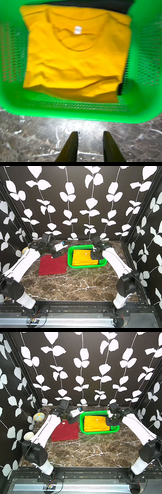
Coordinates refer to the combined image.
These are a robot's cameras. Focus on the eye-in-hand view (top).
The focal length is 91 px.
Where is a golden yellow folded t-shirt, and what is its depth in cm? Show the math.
Pixel: (75, 59)
Endpoints: (27, 51), (128, 51)
Size in the image = 128 − 27 = 101 px
Physical size ≈ 24.4 cm
Depth = focal length × physical size ÷ size in the image = 91 × 24.4 ÷ 101 = 22.0 cm
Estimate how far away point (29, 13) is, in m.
0.21
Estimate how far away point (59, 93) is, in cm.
22.8
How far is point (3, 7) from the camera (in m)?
0.19
